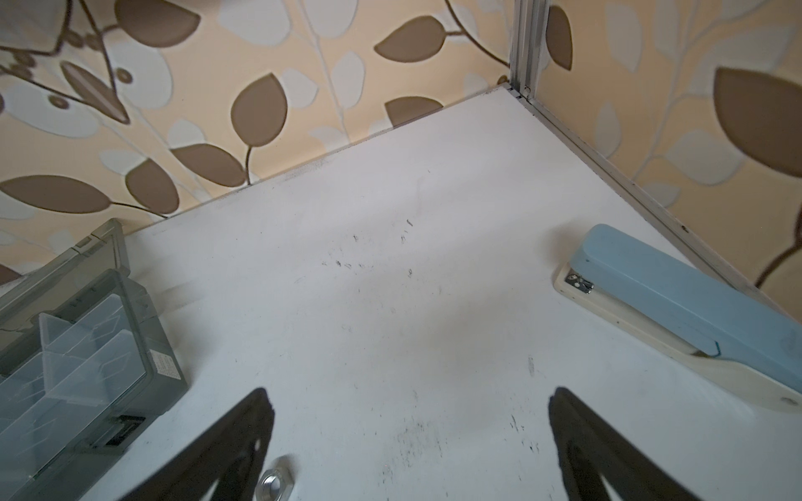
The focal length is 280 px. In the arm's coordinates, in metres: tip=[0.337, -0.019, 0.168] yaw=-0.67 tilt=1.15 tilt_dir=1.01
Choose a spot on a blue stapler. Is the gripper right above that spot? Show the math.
Blue stapler: at (708, 326)
Where the gripper would land: (456, 450)
Gap right in the picture ≈ 0.174 m
Gap up in the picture ≈ 0.057 m
Picture right, in the arm's axes = (cos(yaw), sin(yaw)) = (cos(-0.67), sin(-0.67)) = (0.784, -0.621)
Picture up, in the arm's axes = (-sin(yaw), cos(yaw)) = (0.621, 0.784)
Move = gap right · picture right + gap up · picture up = 0.174 · (0.784, -0.621) + 0.057 · (0.621, 0.784) = (0.172, -0.063) m
Target = tip + move = (0.337, -0.019) + (0.172, -0.063) = (0.509, -0.082) m
Distance to move = √(0.172² + (-0.063)²) = 0.183 m
Lined up (within 0.02 m)? 0.183 ≥ 0.02, so no
